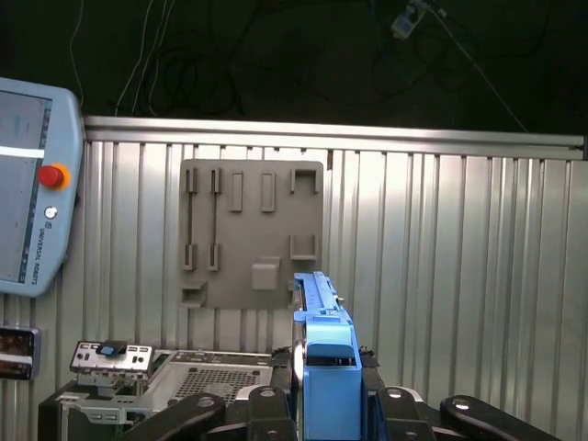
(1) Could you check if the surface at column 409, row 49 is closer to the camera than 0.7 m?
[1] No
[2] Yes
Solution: 1
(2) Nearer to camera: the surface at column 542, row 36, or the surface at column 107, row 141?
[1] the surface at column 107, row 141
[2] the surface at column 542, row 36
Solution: 1
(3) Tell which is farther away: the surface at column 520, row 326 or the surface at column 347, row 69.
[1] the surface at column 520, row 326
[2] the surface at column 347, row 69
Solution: 2
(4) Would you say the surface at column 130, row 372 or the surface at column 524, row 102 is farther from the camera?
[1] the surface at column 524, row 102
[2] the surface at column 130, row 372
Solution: 1
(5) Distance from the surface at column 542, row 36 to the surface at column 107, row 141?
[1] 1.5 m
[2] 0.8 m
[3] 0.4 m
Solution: 1
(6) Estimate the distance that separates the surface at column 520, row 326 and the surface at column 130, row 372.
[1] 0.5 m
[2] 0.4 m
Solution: 1
